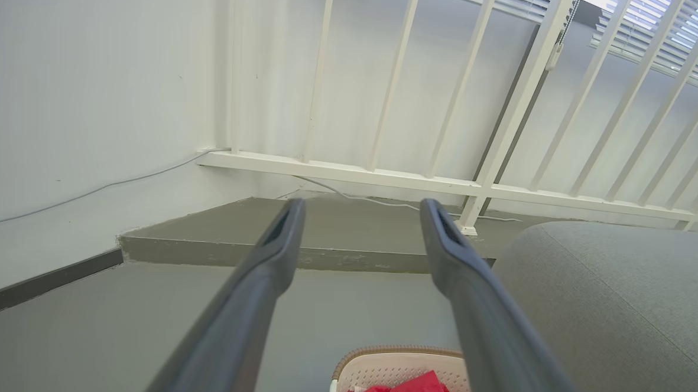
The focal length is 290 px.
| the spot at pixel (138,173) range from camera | 25 in |
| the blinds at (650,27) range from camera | 30 in |
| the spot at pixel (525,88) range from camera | 31 in |
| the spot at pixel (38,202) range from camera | 20 in |
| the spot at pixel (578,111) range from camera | 33 in |
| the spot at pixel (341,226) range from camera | 35 in |
